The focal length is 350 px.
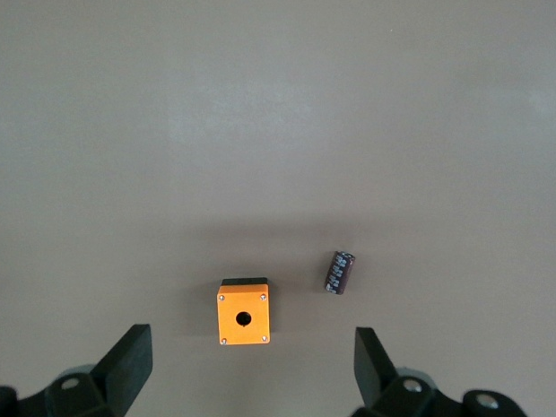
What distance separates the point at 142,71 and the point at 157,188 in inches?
6.72

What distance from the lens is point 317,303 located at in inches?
21.98

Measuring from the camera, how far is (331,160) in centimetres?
52.7

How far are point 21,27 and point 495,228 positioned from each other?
76.8cm

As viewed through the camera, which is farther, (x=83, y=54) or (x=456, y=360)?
(x=456, y=360)

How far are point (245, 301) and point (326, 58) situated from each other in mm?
371

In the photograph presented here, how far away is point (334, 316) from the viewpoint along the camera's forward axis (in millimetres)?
562

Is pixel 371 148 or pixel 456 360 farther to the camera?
pixel 456 360

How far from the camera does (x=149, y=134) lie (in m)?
0.51

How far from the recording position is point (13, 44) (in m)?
0.49

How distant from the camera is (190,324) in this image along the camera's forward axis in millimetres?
555

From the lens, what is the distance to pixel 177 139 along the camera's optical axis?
1.687 ft

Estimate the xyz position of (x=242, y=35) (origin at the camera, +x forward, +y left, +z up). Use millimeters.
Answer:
(497, 51, 249)

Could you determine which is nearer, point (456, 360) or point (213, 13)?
point (213, 13)

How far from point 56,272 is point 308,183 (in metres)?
0.41

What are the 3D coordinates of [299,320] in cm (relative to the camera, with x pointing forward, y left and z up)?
(56.1, -3.4, -18.2)

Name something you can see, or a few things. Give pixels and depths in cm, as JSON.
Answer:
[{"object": "orange cube", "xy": [244, 314], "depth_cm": 50.6}, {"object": "small dark cylinder", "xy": [340, 272], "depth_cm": 52.5}]

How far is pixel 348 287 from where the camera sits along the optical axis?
55.6cm
